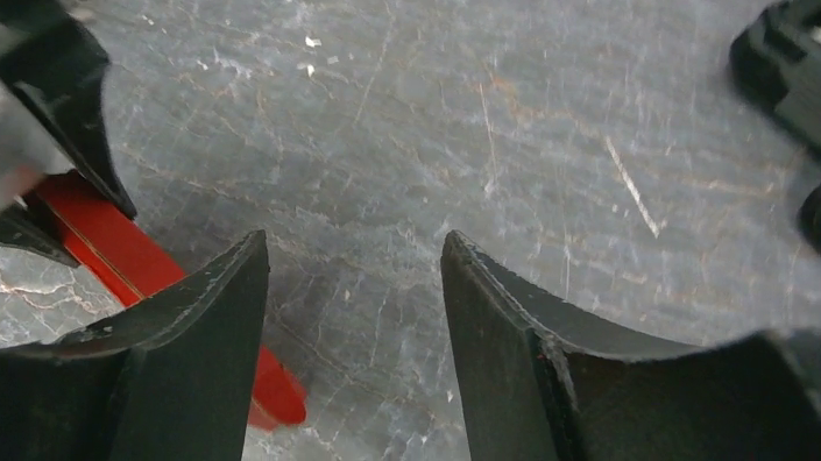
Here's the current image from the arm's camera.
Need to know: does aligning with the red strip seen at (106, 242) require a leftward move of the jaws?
yep
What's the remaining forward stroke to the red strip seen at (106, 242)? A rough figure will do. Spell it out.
twenty-three millimetres
